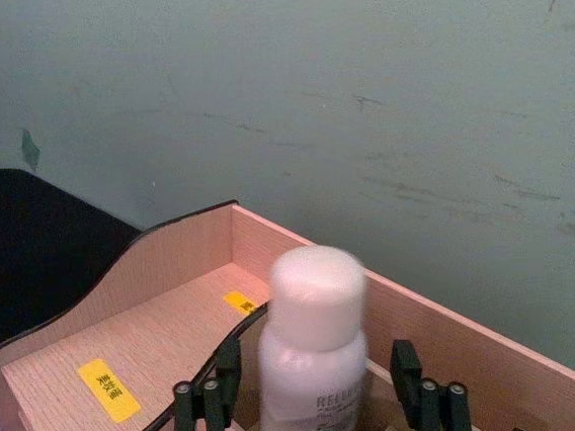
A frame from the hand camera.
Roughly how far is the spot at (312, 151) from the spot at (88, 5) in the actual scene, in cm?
I'd say 33.3cm.

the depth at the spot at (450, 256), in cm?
Close to 29.9cm.

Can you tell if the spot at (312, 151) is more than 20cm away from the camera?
yes

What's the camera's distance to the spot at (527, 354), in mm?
Roughly 184mm from the viewpoint.

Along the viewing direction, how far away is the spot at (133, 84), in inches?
Approximately 18.3in.

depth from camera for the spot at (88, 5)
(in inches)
Roughly 18.3in from the viewpoint.

